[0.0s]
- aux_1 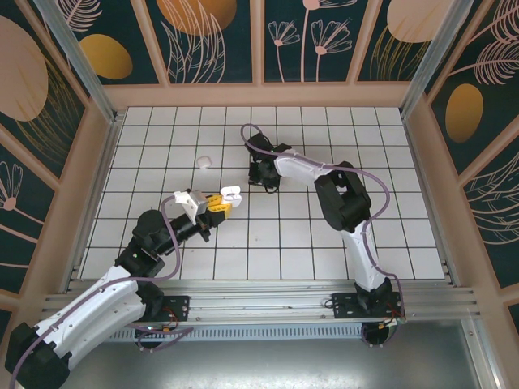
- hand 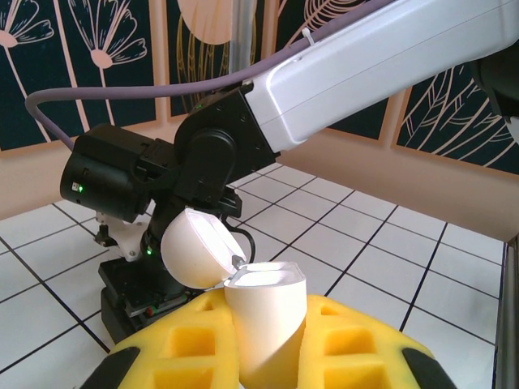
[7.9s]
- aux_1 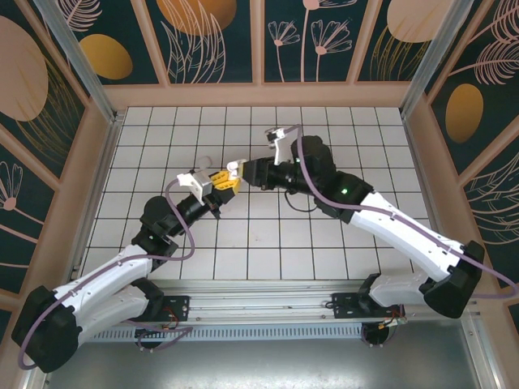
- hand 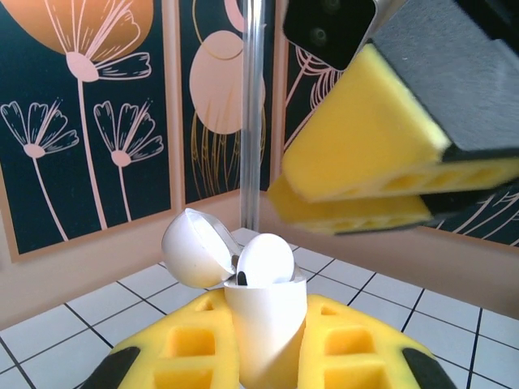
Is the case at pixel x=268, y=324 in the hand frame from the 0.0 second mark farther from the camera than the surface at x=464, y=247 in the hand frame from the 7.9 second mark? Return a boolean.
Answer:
false
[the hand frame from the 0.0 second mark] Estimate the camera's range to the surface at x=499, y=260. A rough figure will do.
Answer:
~55 centimeters
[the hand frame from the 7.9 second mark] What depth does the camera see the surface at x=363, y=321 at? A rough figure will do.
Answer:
~7 centimeters
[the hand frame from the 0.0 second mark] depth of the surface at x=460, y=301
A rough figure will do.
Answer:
~45 centimeters
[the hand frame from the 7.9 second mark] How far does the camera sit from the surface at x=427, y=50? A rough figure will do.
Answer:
~8 centimeters
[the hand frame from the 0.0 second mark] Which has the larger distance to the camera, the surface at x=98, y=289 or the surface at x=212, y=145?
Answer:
the surface at x=98, y=289
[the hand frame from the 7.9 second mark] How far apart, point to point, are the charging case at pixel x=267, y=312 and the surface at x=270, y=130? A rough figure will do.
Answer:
~84 centimeters
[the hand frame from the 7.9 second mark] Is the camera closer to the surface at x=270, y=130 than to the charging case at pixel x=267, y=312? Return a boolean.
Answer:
false
